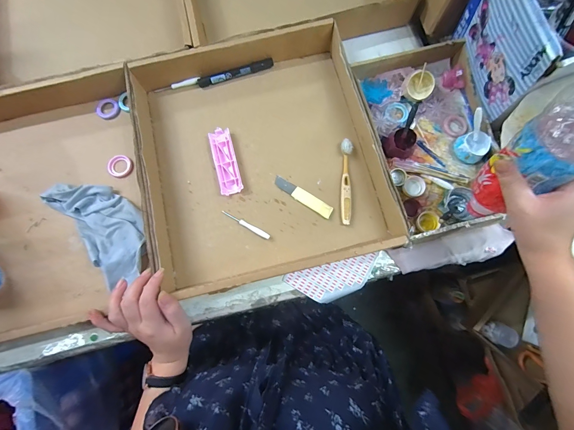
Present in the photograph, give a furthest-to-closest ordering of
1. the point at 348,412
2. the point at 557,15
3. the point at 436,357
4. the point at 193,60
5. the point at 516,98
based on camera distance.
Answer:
1. the point at 436,357
2. the point at 193,60
3. the point at 516,98
4. the point at 557,15
5. the point at 348,412

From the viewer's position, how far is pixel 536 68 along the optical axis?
32.6 centimetres

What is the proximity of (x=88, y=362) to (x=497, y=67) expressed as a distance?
793 millimetres

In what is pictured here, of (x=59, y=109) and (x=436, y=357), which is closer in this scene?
(x=59, y=109)

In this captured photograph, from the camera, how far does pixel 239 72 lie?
0.483 meters

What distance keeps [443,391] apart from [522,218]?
101.2 cm

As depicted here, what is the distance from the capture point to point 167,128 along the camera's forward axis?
1.574 feet

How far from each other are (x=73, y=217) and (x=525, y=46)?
651 mm

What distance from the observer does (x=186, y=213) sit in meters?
0.443

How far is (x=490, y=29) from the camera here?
37.7cm

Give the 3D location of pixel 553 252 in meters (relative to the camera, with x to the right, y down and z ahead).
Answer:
(0.275, 0.038, 0.290)

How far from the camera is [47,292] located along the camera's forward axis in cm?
41.6

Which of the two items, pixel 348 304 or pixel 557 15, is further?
pixel 348 304

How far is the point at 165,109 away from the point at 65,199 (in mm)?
212

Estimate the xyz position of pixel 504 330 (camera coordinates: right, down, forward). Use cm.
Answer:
(45.2, 24.0, 58.3)

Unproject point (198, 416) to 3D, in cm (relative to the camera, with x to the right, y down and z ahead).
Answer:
(-8.8, 20.0, 27.9)

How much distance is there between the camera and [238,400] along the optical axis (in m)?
0.285

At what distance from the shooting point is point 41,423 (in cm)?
37.5

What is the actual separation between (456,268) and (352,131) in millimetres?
518

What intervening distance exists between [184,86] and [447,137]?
0.454 metres

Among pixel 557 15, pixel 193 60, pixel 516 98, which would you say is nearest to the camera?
pixel 557 15

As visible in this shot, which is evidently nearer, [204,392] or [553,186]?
[553,186]

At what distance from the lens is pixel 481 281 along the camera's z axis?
26.24 inches
